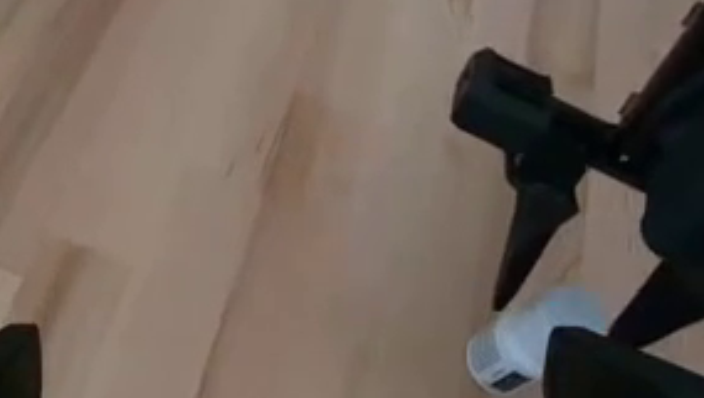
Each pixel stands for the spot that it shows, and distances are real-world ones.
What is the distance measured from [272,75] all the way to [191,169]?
0.083 metres

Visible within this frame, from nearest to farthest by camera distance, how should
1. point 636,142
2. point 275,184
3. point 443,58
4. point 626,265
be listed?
point 636,142 < point 275,184 < point 626,265 < point 443,58

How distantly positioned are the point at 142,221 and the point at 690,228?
239 mm

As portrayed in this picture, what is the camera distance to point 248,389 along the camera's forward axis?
365mm

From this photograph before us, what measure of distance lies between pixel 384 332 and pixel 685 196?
6.67 inches

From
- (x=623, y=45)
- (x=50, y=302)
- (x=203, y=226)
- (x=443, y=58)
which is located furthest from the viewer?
(x=623, y=45)

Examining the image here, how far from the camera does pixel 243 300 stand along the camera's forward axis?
386 mm

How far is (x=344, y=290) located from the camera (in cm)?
41.0

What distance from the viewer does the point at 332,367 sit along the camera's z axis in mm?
386

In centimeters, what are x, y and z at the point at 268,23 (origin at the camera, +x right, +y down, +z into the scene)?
(-5.1, -10.4, 47.9)

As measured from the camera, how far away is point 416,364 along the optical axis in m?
0.405

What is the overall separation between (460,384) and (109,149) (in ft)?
0.699

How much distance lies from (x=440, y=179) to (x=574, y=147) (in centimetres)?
15.2

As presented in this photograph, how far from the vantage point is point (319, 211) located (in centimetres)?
42.7

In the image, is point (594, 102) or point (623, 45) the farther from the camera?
point (623, 45)

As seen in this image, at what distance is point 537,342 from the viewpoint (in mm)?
372

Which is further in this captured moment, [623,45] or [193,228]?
[623,45]

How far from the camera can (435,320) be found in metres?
0.421

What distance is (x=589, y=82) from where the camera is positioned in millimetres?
555

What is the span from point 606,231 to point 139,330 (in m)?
0.283

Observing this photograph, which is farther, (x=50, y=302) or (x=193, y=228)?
(x=193, y=228)

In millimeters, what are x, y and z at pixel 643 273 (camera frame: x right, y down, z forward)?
(166, 44, 490)

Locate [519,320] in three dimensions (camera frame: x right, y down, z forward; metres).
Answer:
(0.076, 0.056, 0.382)
